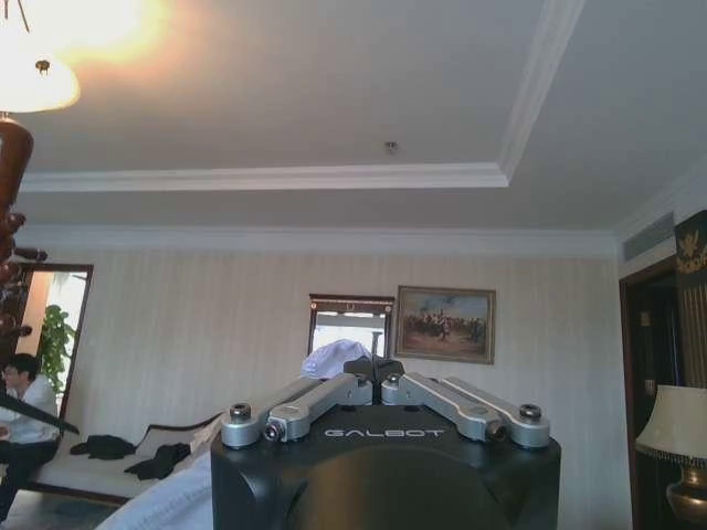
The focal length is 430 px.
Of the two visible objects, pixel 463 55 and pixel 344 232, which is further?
pixel 344 232

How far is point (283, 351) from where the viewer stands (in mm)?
3878

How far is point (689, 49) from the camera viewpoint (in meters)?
1.54

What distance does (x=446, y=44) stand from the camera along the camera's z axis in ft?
5.77

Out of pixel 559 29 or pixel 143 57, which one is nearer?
pixel 559 29

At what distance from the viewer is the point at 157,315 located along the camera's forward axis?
13.776ft

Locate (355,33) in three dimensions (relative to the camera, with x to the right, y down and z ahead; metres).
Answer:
(0.030, -0.948, 1.736)

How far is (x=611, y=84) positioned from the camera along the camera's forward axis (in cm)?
174.7

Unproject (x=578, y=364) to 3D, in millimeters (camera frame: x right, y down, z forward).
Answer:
(1817, 765, 3388)

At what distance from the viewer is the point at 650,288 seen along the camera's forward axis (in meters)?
3.23

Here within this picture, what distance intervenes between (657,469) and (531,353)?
1106 mm

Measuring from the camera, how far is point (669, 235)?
8.924ft

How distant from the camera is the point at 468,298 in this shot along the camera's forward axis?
11.992 ft

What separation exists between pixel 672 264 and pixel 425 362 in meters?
1.85

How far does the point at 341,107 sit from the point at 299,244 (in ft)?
6.40

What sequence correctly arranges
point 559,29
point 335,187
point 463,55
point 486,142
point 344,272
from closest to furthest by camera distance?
point 559,29 → point 463,55 → point 486,142 → point 335,187 → point 344,272

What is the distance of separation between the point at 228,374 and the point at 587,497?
305.3cm

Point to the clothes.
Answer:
(337, 356)
